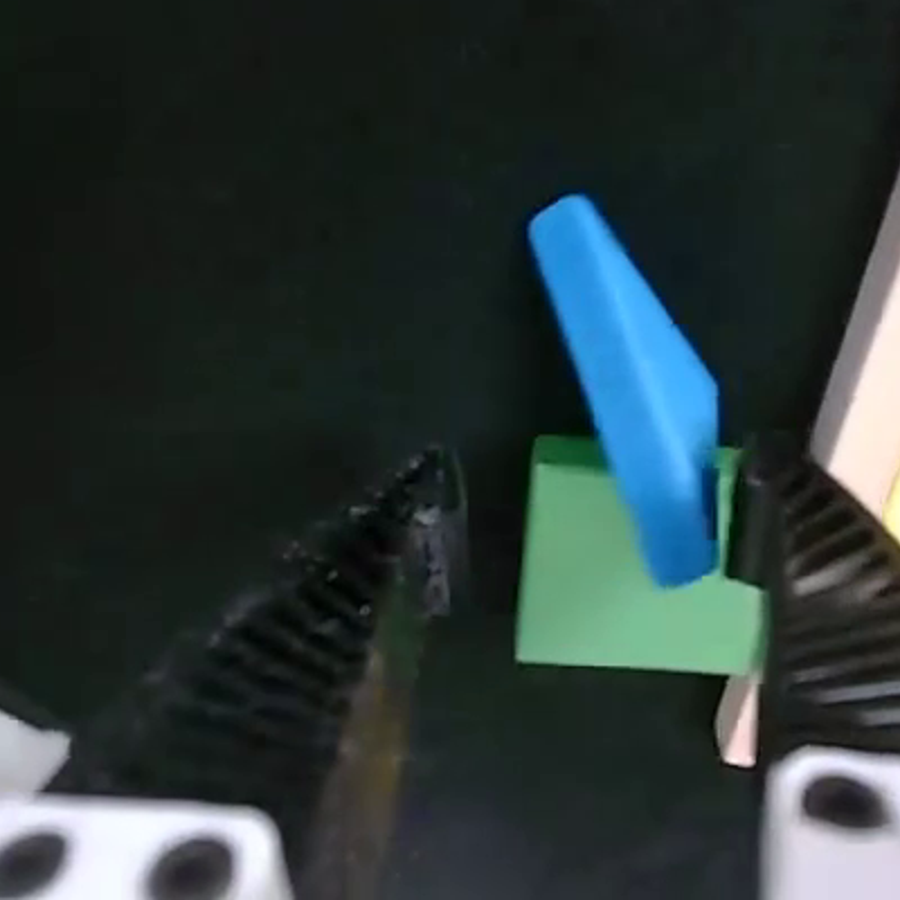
1. Would rotating the camera to the left push the blue triangle further from the centre of view?
yes
2. If a printer prints this photo starting from its bottom edge, which of the blue triangle or the green square gets printed first?
the green square
3. A hand reaching in from which edge of the photo is less likely to knock the green square, left or right?
left
